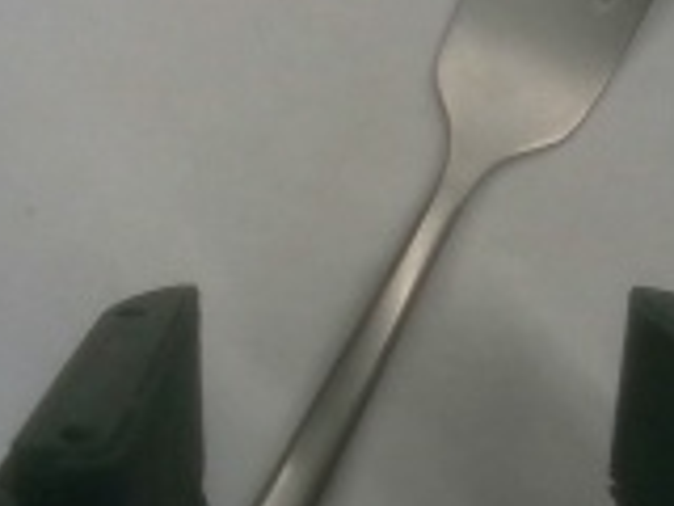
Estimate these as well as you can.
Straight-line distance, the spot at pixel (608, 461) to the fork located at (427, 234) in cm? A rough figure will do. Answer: 4 centimeters.
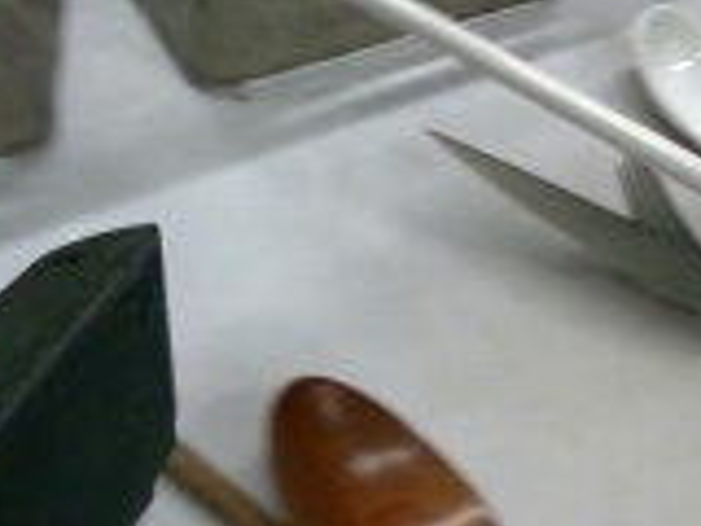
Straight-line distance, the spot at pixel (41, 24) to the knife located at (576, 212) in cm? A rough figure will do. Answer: 14 centimeters.
